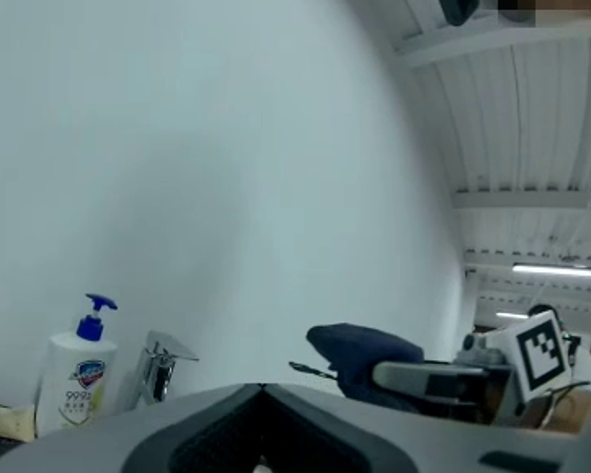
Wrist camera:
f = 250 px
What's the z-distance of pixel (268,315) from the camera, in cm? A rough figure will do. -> 51 centimetres.
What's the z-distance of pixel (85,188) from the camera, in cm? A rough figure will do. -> 27 centimetres.
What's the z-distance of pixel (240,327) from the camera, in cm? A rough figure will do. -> 46 centimetres.
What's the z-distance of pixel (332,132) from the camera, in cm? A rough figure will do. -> 72 centimetres.
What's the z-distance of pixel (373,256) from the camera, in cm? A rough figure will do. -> 89 centimetres.
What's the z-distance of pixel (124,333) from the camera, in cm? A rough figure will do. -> 30 centimetres.
